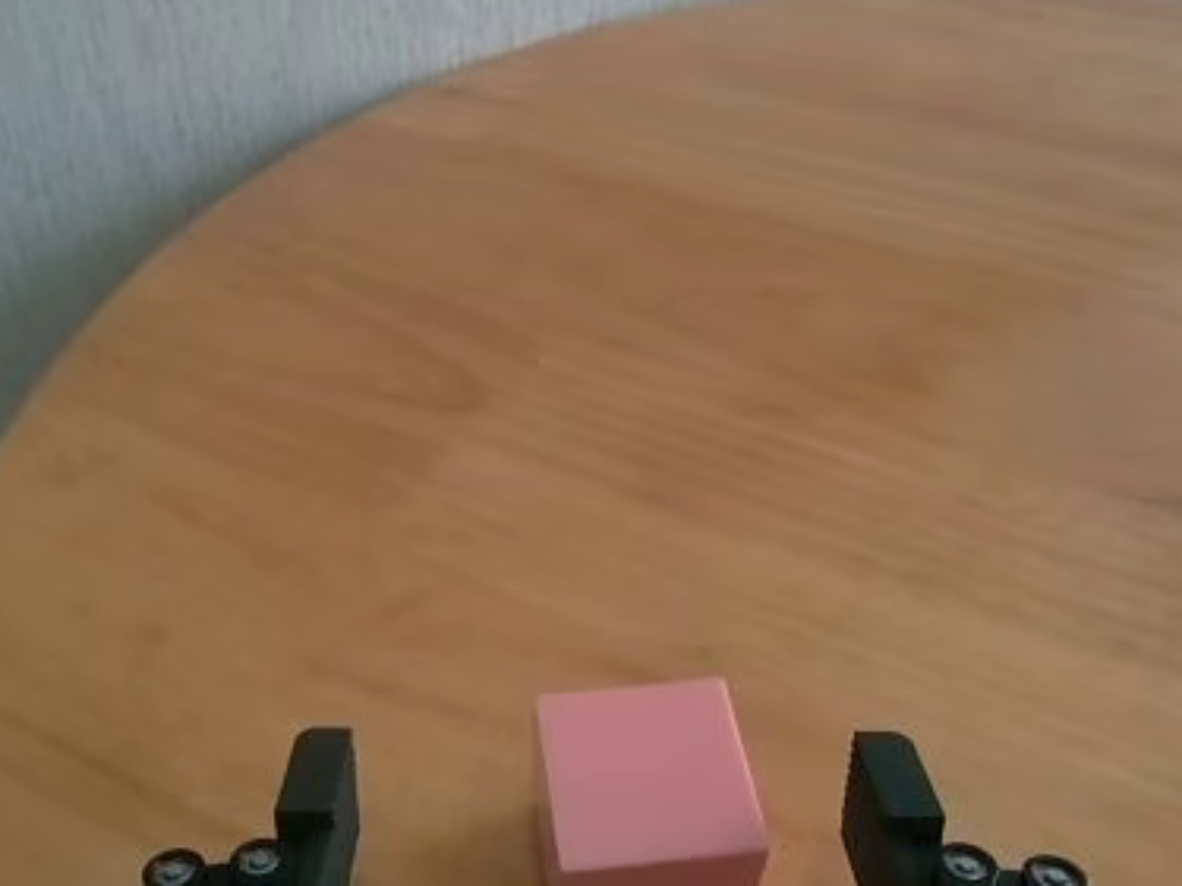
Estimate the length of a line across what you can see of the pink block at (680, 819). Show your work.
Real span ≈ 3.1 cm
Opposite edges: (544, 833), (761, 811)
Span in the image = sqrt((761 - 544)^2 + (833 - 811)^2) = 218 px
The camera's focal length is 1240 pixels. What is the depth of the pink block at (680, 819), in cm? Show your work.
Distance from the camera = focal length * real span / span in the image = 1240 * 3.1 / 218 = 17.6 cm
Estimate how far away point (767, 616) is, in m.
0.244
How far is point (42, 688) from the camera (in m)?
0.232
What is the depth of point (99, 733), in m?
0.224
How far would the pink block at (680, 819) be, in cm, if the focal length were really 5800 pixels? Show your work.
Distance from the camera = focal length * real span / span in the image = 5800 * 3.1 / 218 = 82.5 cm
